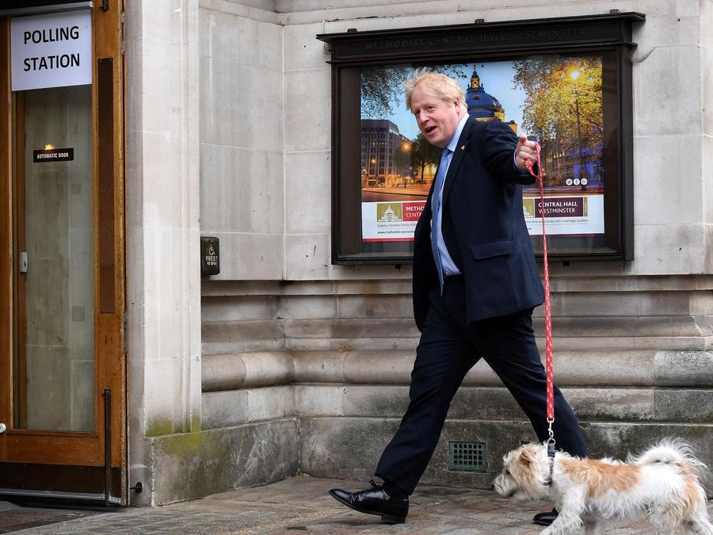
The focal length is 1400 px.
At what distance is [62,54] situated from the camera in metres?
7.59

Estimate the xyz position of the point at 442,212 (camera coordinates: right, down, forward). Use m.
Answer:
(0.42, -0.26, 6.79)

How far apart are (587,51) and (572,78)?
170 millimetres

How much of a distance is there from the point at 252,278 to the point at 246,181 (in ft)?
1.90

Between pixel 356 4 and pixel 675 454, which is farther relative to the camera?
pixel 356 4

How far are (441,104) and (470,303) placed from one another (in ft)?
3.25

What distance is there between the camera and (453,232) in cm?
678

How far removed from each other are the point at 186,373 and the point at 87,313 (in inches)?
24.7

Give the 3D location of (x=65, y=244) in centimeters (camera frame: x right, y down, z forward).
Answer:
(-159, -13, 774)

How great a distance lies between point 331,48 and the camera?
858 centimetres

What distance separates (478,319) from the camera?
21.3 ft

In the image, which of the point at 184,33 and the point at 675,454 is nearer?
the point at 675,454

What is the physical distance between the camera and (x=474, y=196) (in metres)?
6.66

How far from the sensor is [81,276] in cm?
769

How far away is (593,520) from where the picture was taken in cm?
578

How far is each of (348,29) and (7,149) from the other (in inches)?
84.5

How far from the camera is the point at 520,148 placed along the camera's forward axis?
620 cm

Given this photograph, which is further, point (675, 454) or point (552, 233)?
point (552, 233)

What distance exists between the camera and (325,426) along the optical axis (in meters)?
8.50

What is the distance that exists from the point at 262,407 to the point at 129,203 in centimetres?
161

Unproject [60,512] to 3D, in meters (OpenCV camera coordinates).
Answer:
(-1.55, 1.28, 7.40)
